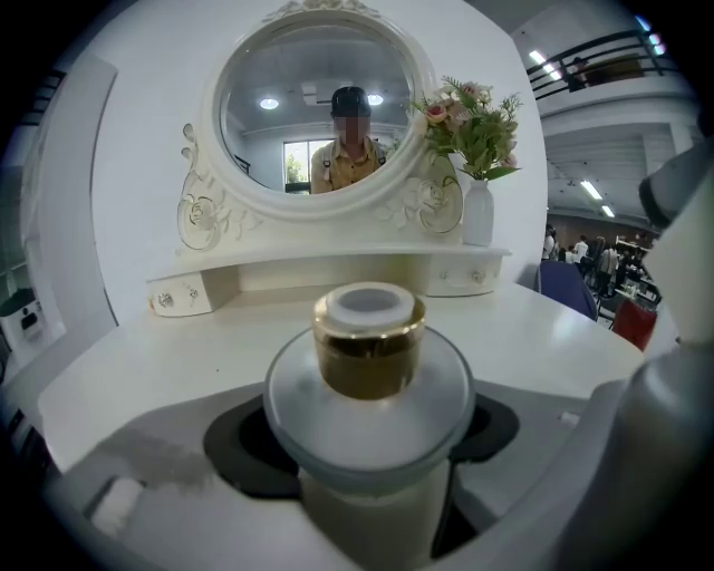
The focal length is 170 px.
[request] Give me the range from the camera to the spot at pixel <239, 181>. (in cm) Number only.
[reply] 26.3
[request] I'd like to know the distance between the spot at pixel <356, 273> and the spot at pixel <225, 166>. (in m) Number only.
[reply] 0.360
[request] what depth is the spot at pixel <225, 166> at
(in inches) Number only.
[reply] 9.6
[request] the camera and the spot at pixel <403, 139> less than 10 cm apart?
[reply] no
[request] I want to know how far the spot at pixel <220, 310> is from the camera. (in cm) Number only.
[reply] 24.9
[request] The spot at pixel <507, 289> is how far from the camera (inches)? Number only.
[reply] 12.1
